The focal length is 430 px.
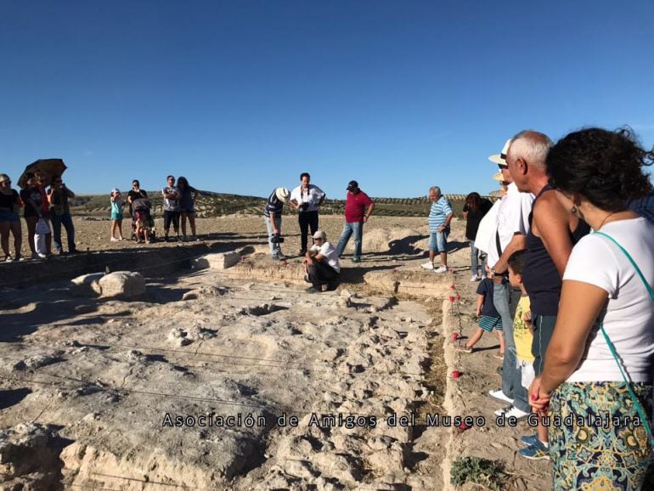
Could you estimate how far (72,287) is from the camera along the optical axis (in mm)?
6855

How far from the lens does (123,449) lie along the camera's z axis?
8.59 feet

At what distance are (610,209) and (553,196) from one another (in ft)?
1.61

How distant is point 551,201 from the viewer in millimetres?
1864

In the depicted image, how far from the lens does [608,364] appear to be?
1.37 m

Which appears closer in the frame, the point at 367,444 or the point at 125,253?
the point at 367,444

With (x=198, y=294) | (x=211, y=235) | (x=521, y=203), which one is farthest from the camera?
(x=211, y=235)

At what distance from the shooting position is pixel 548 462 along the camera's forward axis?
240cm

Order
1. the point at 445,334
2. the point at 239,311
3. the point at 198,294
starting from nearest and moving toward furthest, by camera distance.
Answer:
the point at 445,334 → the point at 239,311 → the point at 198,294

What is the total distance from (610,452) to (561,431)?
14 cm

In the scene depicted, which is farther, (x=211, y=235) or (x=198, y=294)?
(x=211, y=235)

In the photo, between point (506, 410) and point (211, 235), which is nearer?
point (506, 410)

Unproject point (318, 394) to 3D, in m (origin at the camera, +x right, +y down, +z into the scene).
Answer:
(-0.07, 1.21, 3.51)

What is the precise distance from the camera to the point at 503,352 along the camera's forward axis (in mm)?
3916

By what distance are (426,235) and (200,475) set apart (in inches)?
385

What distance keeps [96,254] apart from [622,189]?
953cm

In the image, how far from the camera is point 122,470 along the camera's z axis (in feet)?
8.21

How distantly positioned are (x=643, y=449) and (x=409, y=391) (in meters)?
2.22

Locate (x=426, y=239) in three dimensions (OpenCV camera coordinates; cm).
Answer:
(255, -16, 1109)

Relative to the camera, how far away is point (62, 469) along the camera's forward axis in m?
2.59

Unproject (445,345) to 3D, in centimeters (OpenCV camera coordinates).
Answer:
(121, 102, 443)

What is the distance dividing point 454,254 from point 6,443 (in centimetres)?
856

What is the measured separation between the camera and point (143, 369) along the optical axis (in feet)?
12.6
